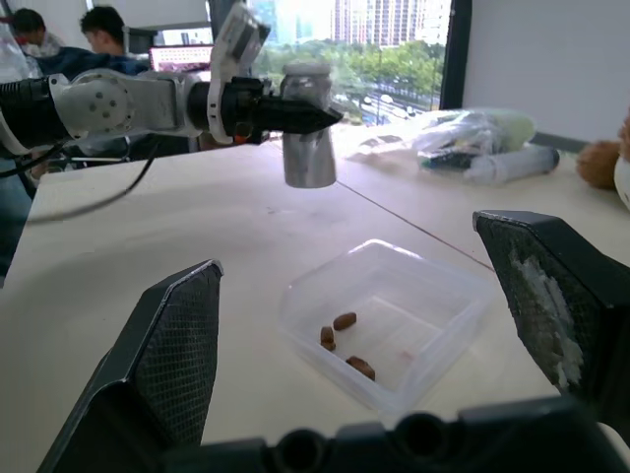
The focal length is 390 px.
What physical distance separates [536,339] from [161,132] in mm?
364

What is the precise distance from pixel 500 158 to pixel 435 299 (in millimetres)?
321

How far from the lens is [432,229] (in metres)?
0.432

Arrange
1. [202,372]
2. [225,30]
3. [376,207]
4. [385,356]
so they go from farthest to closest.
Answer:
[376,207]
[225,30]
[385,356]
[202,372]

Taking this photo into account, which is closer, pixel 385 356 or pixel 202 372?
pixel 202 372

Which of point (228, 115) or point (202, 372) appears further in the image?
point (228, 115)

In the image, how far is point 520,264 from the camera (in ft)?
0.259

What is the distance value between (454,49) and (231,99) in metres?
0.675

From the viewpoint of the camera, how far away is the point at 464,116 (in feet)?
1.922

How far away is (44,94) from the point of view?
0.311 m

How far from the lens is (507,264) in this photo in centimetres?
8.5

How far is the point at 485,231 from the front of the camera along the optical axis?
0.096 meters

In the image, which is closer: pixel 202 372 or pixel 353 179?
pixel 202 372

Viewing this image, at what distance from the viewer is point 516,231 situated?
0.262 feet

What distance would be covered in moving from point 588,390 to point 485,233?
4.3 centimetres

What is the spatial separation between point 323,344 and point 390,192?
324mm

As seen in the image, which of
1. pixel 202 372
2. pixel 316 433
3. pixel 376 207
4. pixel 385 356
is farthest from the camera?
pixel 376 207

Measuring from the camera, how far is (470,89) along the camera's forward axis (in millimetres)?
806

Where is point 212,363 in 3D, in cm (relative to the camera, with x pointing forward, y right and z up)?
(8.6, -2.2, -2.8)

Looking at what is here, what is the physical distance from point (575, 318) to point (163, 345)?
0.227 feet

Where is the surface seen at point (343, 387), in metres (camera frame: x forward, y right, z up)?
(0.228, 0.019, -0.089)

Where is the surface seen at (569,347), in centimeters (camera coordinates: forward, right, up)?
(6.5, 4.4, -1.9)

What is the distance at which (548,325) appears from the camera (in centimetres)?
7.0
